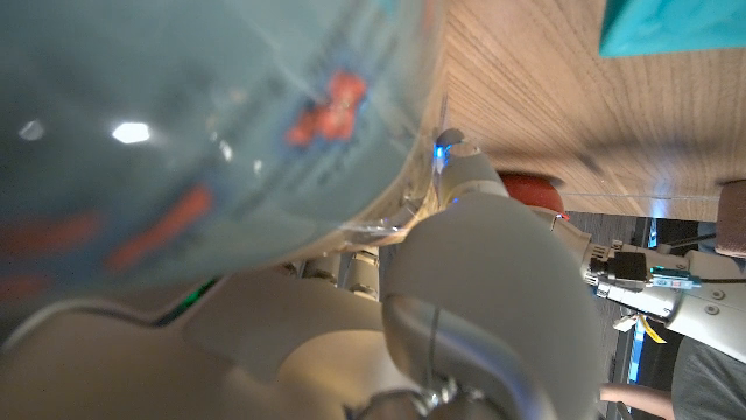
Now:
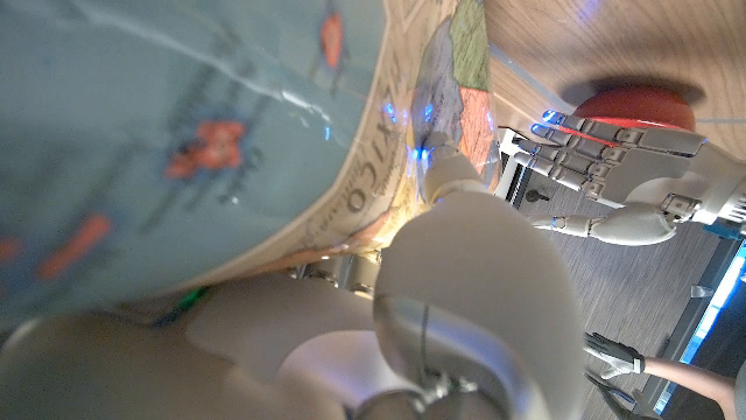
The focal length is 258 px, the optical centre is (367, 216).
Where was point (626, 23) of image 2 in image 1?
[487, 145]
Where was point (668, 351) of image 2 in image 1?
[616, 373]
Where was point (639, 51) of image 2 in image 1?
[505, 158]
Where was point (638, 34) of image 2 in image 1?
[498, 150]
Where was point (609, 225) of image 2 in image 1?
hidden
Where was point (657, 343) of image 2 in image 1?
[607, 365]
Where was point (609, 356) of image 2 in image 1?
hidden
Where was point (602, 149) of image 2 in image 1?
hidden
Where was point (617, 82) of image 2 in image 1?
[501, 172]
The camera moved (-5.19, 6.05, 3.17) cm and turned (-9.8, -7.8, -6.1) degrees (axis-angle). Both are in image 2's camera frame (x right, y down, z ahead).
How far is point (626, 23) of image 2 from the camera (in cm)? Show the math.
Match in image 1: (487, 145)
Lens distortion: small, but non-square pixels can throw off triangulation
Depth by eye ~ 26.1 cm
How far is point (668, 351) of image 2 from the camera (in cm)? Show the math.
Match in image 1: (616, 373)
Lens distortion: small, but non-square pixels can throw off triangulation
Depth by eye ~ 123.7 cm
